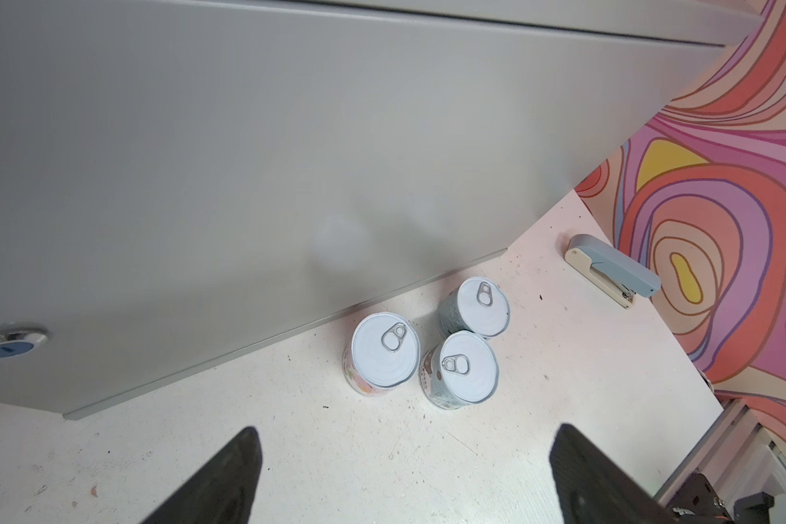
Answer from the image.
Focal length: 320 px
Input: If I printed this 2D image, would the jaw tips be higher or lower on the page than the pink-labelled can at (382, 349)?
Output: The jaw tips are lower in the 2D image.
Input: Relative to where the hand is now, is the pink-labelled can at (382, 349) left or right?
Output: Left, that's it.
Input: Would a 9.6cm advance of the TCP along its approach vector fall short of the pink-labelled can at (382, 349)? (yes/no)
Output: yes
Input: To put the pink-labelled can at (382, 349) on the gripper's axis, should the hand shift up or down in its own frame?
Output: Go down.
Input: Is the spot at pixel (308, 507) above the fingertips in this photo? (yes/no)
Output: No.
